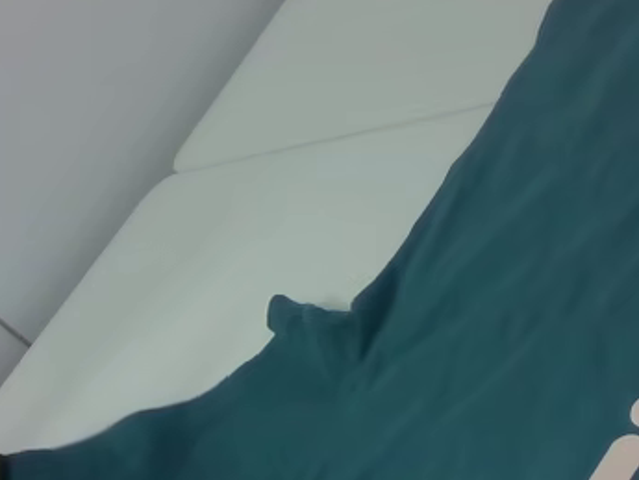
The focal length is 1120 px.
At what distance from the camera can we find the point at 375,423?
457 millimetres

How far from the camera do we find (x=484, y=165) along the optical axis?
539mm

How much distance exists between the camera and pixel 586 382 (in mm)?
392

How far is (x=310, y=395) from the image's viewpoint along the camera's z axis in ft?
1.653

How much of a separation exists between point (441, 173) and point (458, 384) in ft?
0.532

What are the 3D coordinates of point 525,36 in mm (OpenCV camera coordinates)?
(109, -108, 614)

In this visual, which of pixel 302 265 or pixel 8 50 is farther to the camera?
pixel 8 50

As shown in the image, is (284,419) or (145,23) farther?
(145,23)

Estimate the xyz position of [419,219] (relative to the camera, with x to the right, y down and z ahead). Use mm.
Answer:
(48, -10, 541)

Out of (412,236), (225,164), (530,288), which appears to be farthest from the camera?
(225,164)

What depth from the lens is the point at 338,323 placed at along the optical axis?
0.522 meters

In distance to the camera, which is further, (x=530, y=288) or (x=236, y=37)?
(x=236, y=37)

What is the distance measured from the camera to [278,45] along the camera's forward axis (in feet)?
2.977

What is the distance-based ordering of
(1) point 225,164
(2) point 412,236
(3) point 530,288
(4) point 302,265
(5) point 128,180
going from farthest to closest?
(5) point 128,180
(1) point 225,164
(4) point 302,265
(2) point 412,236
(3) point 530,288

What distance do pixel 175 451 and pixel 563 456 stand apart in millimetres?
230

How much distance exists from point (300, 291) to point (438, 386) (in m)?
0.160

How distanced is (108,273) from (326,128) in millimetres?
215

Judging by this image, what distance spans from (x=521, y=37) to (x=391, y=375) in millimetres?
230

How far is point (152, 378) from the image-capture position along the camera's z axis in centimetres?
64.7

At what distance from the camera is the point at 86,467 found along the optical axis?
0.537 meters

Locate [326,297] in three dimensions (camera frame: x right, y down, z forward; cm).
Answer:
(0.4, 2.9, 56.8)

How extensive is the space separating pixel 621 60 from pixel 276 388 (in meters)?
0.217

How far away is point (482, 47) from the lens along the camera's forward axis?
64.0cm
